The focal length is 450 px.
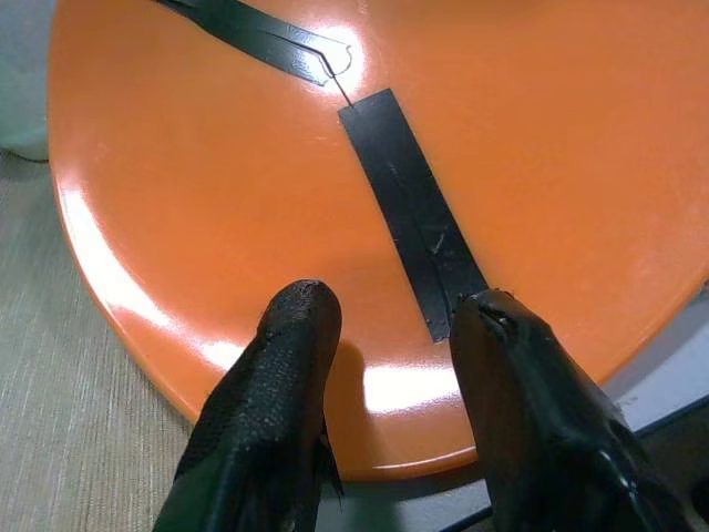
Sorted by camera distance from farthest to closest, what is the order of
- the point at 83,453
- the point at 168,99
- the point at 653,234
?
the point at 168,99, the point at 83,453, the point at 653,234

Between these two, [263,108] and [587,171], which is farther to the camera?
[263,108]

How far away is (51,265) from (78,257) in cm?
6.6

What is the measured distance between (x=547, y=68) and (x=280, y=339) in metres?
0.118

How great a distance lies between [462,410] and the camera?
0.104 m

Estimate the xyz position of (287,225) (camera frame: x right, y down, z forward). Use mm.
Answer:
(-21, -12, 136)

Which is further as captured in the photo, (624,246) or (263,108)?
(263,108)

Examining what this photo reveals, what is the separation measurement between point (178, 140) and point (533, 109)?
0.113 meters

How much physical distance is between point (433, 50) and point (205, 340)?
11.4 cm

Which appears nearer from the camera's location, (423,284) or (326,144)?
(423,284)

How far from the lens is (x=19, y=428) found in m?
0.150

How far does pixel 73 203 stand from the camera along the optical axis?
0.148 metres

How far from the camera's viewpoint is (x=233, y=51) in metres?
0.158

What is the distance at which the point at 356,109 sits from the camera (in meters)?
0.142

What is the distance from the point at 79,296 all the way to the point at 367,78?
0.134 m

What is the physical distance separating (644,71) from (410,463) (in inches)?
4.86

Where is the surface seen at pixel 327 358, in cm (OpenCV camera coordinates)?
(-0.6, 1.8, 8.8)

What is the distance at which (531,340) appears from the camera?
71 millimetres

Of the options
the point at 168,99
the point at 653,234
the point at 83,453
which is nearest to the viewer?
the point at 653,234

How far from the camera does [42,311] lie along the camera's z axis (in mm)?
177

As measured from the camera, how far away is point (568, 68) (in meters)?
0.134

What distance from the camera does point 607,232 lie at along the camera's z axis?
0.376 feet

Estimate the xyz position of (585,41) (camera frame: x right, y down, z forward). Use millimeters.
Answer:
(68, -67, 135)
